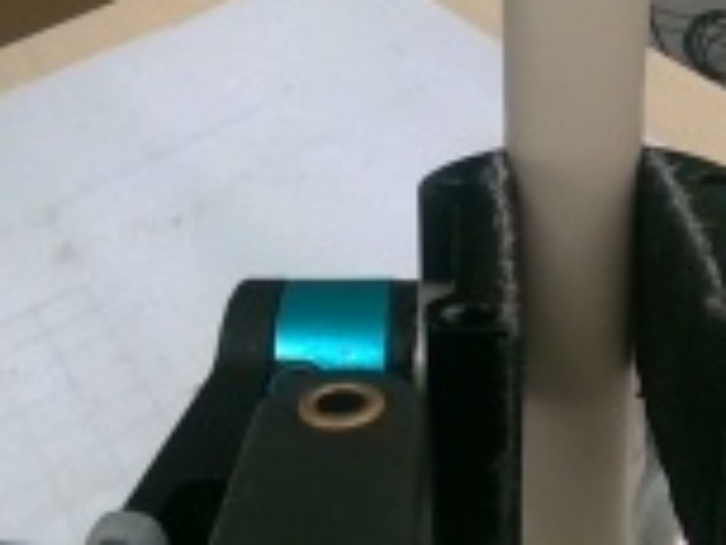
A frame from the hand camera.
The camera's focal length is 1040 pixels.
### Is the camera more than 0.19 meters away from the handle at (567,111)? Reply YES or NO.
NO.

### dist the handle at (567,111) to point (690,21) in m?
1.802 meters.

### What is the direct line distance between point (291,177) and point (367,220) in m?
0.058 meters.

### From where this photo was taken, how far away is point (419,343) in m?
0.081 meters.

### Depth reading at point (538,272) in m?
0.112 meters.

### Report the depth value at point (533,35). (in m)
0.097 meters.

### Determine whether point (690,21) is positioned at a distance of less than 3 meters from the camera. Reply YES or NO.
YES.

### I'd like the distance from the camera to point (291,177). (in m)
0.532 meters.

